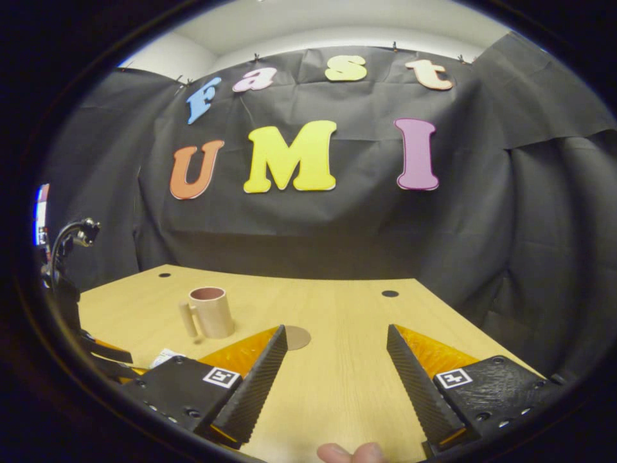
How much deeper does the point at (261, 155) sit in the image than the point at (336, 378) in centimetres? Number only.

48.7

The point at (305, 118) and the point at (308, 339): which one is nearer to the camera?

point at (308, 339)

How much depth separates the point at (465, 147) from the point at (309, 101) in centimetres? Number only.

13.7

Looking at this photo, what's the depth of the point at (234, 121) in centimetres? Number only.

76.9

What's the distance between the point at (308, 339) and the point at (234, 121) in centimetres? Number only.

96.9

